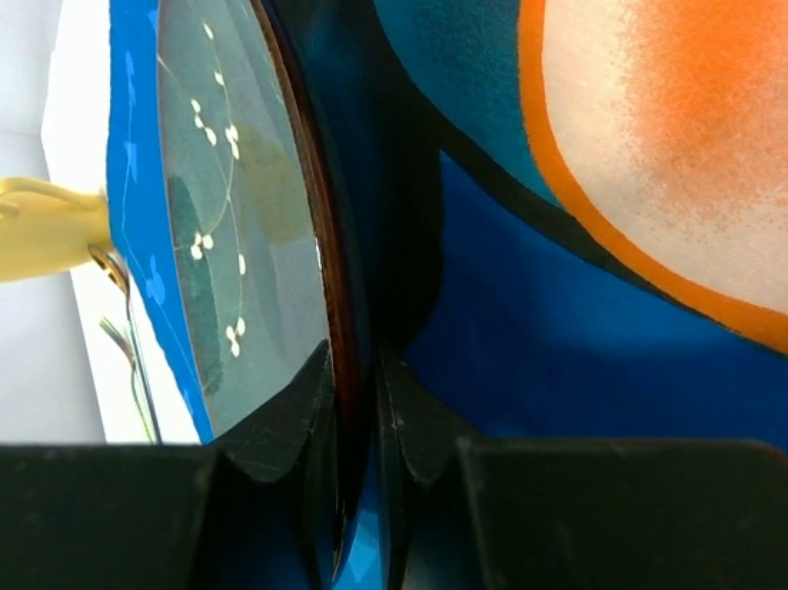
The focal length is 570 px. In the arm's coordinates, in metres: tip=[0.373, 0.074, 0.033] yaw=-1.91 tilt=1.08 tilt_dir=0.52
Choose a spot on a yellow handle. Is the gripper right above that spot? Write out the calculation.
Yellow handle: at (7, 186)
Spot straight below the gripper: (416, 336)
Error right in the picture ≈ -0.417 m
Error up in the picture ≈ 0.019 m
Picture right, in the arm's axes = (cos(yaw), sin(yaw)) = (cos(-1.91), sin(-1.91)) = (-0.333, -0.943)
Picture up, in the arm's axes = (-sin(yaw), cos(yaw)) = (0.943, -0.333)
Move = error right · picture right + error up · picture up = -0.417 · (-0.333, -0.943) + 0.019 · (0.943, -0.333) = (0.157, 0.387) m
New position = tip + move = (0.373, 0.074) + (0.157, 0.387) = (0.530, 0.461) m
Distance to move = √(0.157² + 0.387²) = 0.418 m
Lined up (within 0.02 m)? 0.418 ≥ 0.02, so no
